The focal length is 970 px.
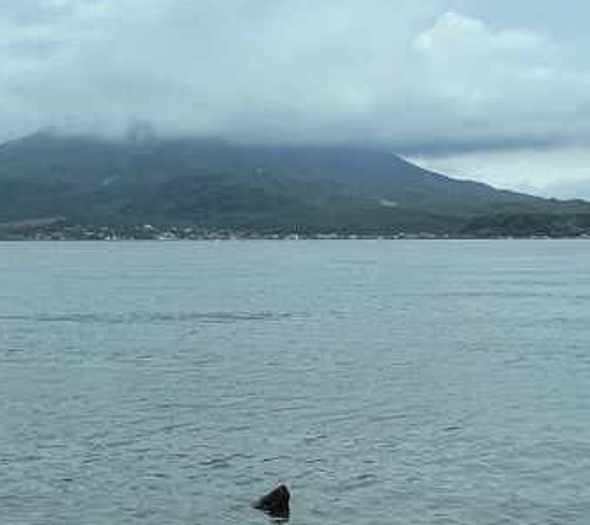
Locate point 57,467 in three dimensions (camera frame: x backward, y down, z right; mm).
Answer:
(-33688, 7096, -8237)

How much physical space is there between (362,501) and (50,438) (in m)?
14.4

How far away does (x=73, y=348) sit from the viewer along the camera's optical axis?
69136mm

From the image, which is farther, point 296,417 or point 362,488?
point 296,417

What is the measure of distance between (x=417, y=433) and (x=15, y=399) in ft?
65.1

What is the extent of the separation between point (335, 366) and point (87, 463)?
93.8ft

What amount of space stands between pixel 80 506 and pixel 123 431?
36.6 feet

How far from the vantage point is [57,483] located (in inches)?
1239

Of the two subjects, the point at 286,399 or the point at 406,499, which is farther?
the point at 286,399

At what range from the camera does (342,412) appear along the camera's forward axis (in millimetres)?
45149

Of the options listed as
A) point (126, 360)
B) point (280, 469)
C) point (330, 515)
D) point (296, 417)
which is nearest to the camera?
point (330, 515)

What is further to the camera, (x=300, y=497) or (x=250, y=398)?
(x=250, y=398)

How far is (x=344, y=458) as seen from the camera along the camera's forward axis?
35885mm

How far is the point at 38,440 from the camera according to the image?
125 ft

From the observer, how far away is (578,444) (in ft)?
128

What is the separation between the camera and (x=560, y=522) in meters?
28.4

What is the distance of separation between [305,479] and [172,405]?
603 inches

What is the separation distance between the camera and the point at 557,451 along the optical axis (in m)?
37.7

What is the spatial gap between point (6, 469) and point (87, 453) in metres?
3.55

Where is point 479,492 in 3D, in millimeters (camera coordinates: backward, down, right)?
(-31447, 7014, 5578)

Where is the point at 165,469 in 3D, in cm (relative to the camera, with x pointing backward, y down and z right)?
(-3382, 708, -448)

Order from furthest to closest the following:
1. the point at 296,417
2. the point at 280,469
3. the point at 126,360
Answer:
the point at 126,360
the point at 296,417
the point at 280,469

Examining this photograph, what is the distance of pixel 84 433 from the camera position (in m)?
39.6
